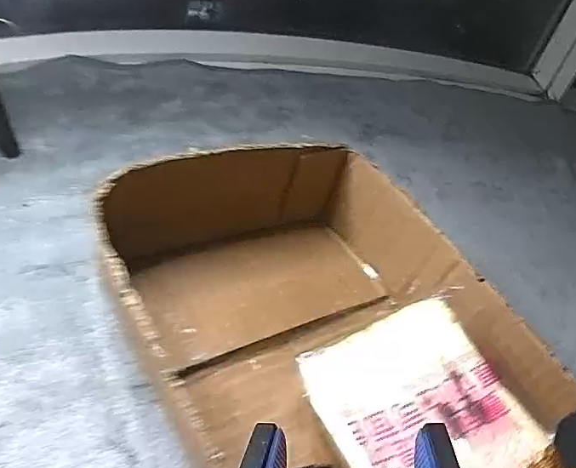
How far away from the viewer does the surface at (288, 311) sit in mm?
The depth is 290mm.
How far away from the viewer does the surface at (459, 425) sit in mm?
The depth is 195mm.
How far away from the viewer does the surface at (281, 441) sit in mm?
The depth is 111mm.
